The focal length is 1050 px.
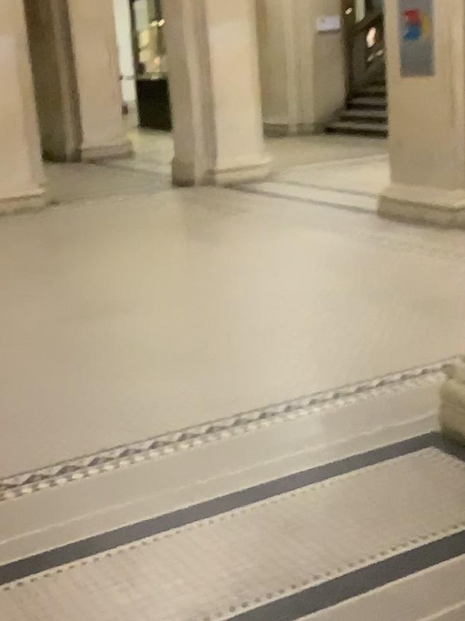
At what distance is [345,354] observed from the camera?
499 centimetres

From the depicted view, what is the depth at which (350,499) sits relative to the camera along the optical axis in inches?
140

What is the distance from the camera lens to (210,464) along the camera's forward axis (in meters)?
3.94

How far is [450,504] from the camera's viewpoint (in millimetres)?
3476

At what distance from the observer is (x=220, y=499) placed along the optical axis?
3.64 m

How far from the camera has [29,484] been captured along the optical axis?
3.89 meters

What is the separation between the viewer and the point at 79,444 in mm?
4218
